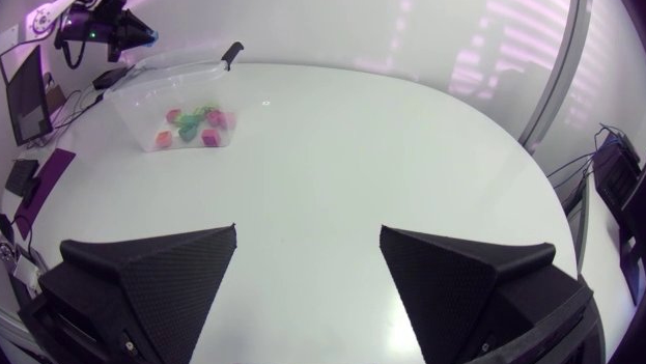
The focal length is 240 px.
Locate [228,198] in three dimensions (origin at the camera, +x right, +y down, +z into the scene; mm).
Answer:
(-156, 29, 370)

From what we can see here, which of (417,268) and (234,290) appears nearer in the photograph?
(417,268)

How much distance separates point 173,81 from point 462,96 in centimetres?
85.3

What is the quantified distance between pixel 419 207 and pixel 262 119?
379 millimetres

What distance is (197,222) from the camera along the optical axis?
0.337 meters

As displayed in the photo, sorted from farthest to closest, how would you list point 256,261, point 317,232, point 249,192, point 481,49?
point 481,49
point 249,192
point 317,232
point 256,261

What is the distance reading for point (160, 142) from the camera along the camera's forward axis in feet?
1.384

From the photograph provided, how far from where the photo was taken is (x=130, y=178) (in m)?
0.383

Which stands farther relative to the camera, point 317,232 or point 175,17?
point 175,17

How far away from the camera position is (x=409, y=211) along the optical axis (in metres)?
0.369

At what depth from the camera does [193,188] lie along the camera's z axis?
14.94 inches

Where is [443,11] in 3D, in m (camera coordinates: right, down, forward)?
(0.369, -0.499, 0.499)

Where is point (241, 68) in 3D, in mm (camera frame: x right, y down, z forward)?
(-280, -389, 711)

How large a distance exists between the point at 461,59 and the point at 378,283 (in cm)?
72.1

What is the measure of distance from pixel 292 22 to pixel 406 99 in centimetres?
43.0

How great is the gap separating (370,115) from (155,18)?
0.951 m

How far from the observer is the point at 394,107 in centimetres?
56.8

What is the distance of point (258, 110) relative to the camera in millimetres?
538

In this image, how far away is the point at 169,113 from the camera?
14.39 inches

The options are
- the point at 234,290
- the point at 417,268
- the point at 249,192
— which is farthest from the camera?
the point at 249,192

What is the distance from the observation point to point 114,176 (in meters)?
0.383

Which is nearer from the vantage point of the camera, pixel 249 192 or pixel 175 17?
pixel 249 192

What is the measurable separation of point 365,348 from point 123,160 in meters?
0.617
